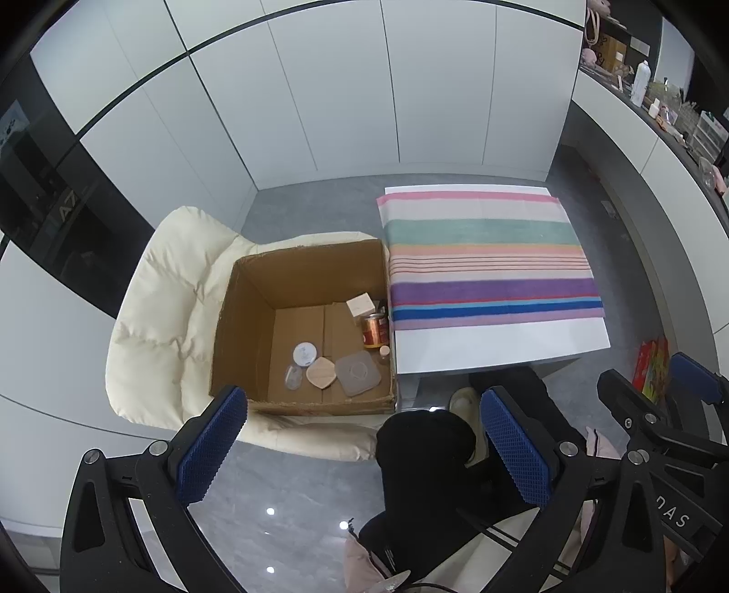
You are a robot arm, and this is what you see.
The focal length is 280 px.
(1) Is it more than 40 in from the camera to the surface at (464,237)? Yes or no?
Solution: no
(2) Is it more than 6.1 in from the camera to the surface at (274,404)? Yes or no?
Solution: yes
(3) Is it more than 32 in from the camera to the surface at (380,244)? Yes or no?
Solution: no
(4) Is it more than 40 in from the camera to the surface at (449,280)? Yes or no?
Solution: no
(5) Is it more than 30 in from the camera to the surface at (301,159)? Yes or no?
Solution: yes
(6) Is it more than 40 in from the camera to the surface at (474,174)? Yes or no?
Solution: yes
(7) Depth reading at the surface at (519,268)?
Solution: I'd estimate 24.0 in.
